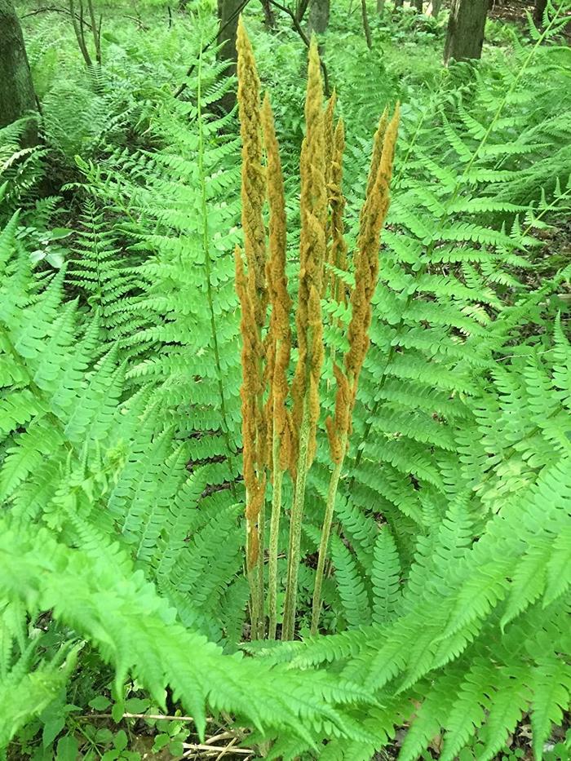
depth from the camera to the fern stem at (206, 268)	1.08 metres
